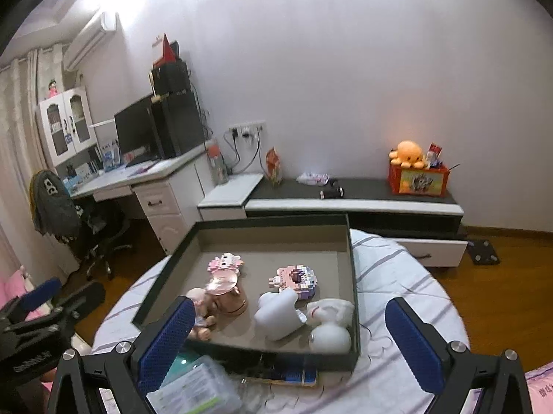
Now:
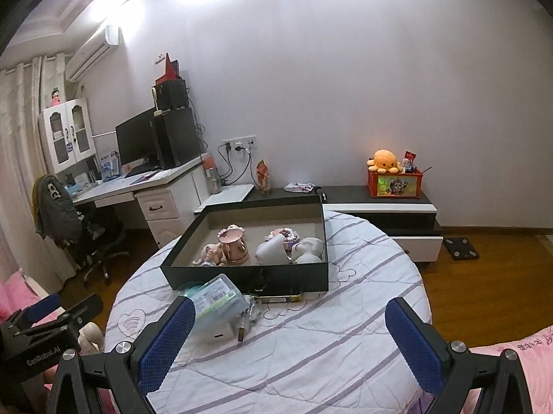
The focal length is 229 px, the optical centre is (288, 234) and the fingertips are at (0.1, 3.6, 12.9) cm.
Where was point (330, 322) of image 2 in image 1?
out of view
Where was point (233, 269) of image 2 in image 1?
[223, 349]
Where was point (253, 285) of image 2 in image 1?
[250, 370]
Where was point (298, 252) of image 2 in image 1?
[316, 320]
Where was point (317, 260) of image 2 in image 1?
[343, 339]
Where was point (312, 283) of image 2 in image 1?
[332, 365]
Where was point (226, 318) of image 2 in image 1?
out of view
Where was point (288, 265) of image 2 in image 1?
[300, 352]
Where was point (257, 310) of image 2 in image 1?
[257, 398]
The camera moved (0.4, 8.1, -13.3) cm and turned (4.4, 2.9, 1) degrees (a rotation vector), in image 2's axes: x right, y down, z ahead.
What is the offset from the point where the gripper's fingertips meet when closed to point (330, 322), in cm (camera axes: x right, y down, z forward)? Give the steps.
Match in image 1: out of view, so can't triangulate
Estimated depth ≈ 28.5 cm
Right of the camera ≈ 5.5 cm
Down from the camera ≈ 11.6 cm
From the fingertips = (right, down, depth) − fingertips = (5.5, 11.6, 28.5) − (0.1, 3.6, 12.9) = (5.4, 8.0, 15.6) cm
If I closed now, would that point be between the fingertips? no
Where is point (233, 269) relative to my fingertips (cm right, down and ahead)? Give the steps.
Match in image 1: (223, 349)
Lens distortion: too large to triangulate
Estimated depth ≈ 32.6 cm
Right of the camera ≈ -8.1 cm
Down from the camera ≈ 5.0 cm
From the fingertips = (right, down, depth) − fingertips = (-8.1, 5.0, 32.6) − (0.1, 3.6, 12.9) = (-8.2, 1.4, 19.7) cm
If I closed now, would that point be between the fingertips? no
